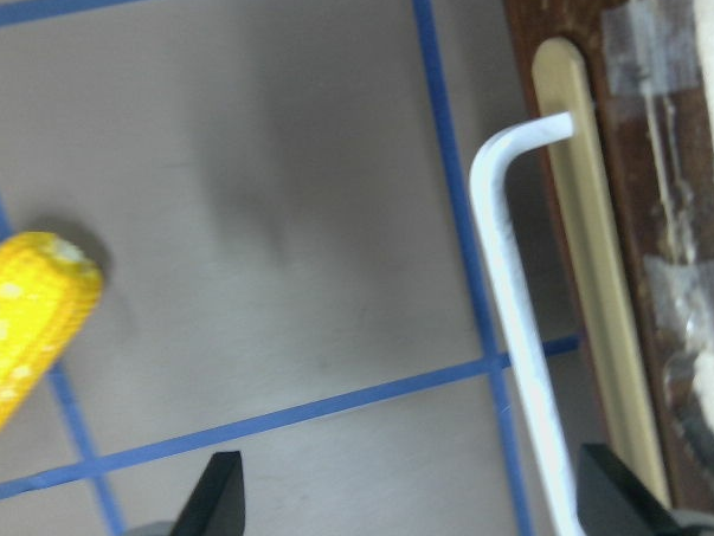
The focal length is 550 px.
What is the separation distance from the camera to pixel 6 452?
1.012ft

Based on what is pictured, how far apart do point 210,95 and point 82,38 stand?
6.6 centimetres

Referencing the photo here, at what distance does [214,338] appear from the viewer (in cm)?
31.0

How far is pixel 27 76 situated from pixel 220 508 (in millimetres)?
249

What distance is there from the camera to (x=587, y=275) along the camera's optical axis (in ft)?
0.593

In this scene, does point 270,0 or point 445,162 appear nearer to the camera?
point 270,0

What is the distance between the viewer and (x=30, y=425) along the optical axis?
1.007ft

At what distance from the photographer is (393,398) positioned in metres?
0.329

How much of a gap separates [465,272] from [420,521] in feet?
0.529

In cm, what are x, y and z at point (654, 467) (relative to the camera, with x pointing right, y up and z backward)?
(9.8, -6.6, -18.0)

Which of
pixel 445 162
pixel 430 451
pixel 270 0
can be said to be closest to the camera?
pixel 270 0

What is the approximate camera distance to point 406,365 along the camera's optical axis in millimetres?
326

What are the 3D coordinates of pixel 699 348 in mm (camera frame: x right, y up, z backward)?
(90, -21, -143)

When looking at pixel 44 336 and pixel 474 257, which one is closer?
pixel 44 336

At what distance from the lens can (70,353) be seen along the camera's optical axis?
302 mm

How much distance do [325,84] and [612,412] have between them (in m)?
0.208

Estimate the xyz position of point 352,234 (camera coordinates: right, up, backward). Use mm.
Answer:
(-3, 19, -308)

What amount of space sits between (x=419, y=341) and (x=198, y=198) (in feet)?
0.490

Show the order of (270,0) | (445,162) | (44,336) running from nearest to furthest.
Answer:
(44,336) → (270,0) → (445,162)

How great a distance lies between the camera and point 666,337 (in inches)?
5.97

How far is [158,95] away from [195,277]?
97 millimetres

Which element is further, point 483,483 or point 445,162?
point 483,483

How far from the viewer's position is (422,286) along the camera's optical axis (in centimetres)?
31.8
